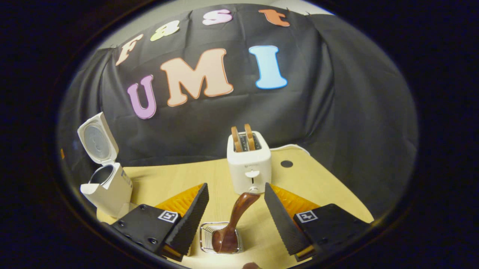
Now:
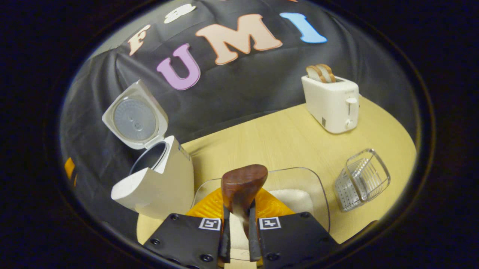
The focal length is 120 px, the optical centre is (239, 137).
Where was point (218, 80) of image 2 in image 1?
[168, 119]
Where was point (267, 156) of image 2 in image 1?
hidden
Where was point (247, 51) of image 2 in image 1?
[196, 96]
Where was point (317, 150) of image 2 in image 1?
[214, 207]
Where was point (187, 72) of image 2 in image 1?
[147, 103]
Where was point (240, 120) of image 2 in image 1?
[182, 157]
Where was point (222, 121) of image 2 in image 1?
[167, 155]
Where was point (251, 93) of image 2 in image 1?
[193, 137]
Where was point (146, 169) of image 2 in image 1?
[98, 184]
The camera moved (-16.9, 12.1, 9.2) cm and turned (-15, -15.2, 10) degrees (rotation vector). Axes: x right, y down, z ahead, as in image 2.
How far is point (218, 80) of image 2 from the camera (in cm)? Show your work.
Same point in image 1: (168, 119)
Lens distortion: too large to triangulate
Depth ≈ 59.0 cm
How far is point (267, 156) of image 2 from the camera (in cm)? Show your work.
Same point in image 1: hidden, so can't triangulate
Depth ≈ 35.1 cm
